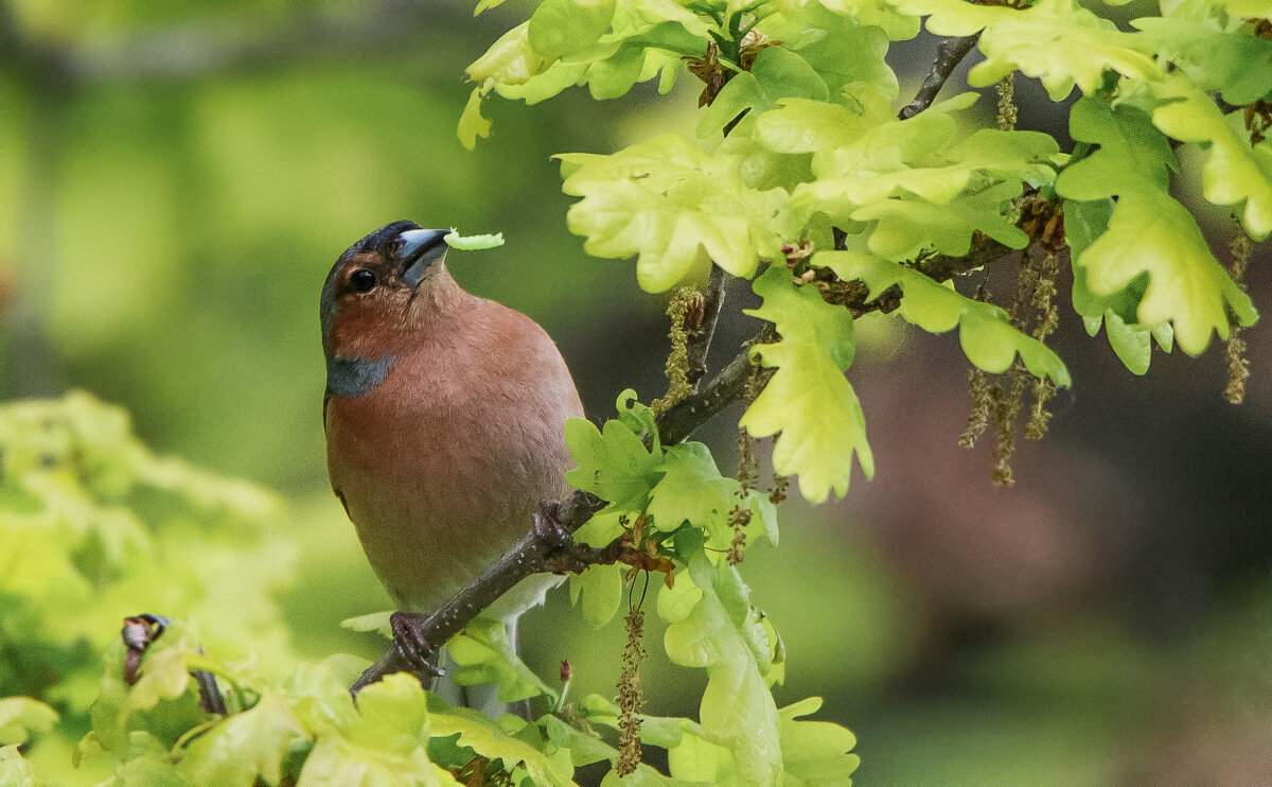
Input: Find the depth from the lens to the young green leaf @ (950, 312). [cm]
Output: 39.2 centimeters
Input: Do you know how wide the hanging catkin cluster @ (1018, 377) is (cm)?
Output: 1.9 centimeters
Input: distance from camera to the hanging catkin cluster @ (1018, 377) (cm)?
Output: 43.1 centimeters
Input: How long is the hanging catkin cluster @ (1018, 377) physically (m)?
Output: 0.054 meters
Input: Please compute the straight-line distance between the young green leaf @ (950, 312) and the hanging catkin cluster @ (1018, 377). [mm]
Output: 46 millimeters
